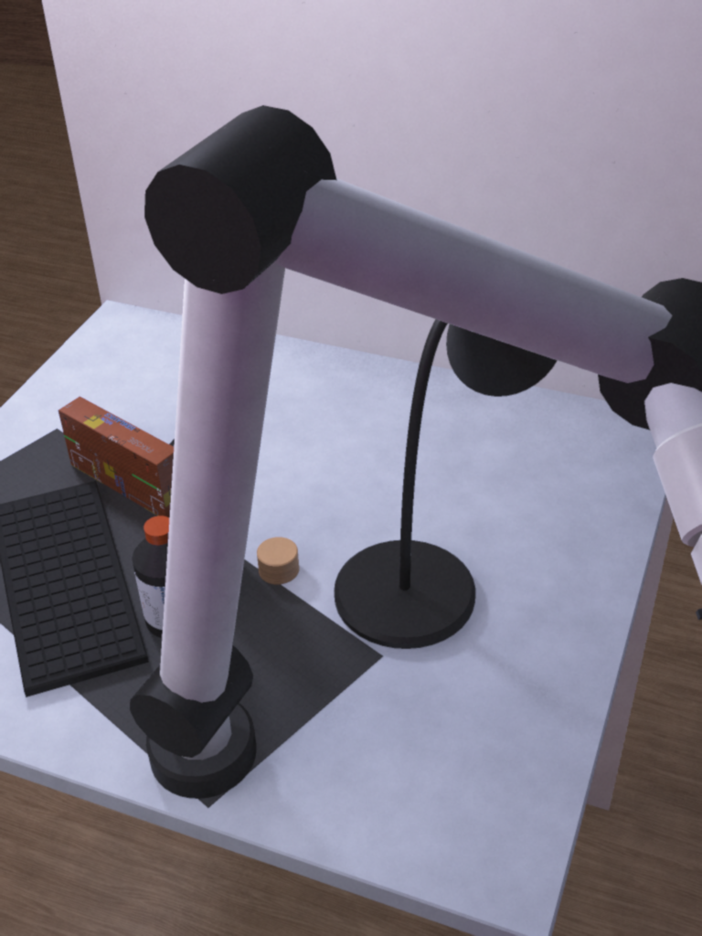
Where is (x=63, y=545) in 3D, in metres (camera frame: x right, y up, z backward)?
(-0.335, -0.090, -1.335)

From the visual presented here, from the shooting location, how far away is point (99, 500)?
1.397 meters

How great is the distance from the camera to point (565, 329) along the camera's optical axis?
764 millimetres

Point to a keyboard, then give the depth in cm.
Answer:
[66,590], 128.5 cm

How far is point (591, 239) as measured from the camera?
140.5 cm

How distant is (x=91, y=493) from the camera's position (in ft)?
4.618

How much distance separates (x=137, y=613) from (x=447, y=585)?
0.346 m

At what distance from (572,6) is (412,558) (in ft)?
2.066

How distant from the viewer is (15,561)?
1.317 m

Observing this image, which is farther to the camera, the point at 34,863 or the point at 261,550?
the point at 34,863

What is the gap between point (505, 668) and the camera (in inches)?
47.40

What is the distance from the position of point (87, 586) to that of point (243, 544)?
454mm

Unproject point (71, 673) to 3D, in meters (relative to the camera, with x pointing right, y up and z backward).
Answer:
(-0.291, -0.214, -1.195)

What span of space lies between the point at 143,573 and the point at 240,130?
0.627m

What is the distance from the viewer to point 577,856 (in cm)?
204.9

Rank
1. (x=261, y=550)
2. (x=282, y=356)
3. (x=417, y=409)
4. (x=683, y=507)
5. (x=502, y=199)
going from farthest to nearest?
(x=282, y=356) → (x=502, y=199) → (x=261, y=550) → (x=417, y=409) → (x=683, y=507)

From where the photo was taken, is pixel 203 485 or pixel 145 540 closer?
pixel 203 485

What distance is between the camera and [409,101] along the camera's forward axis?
4.521 feet
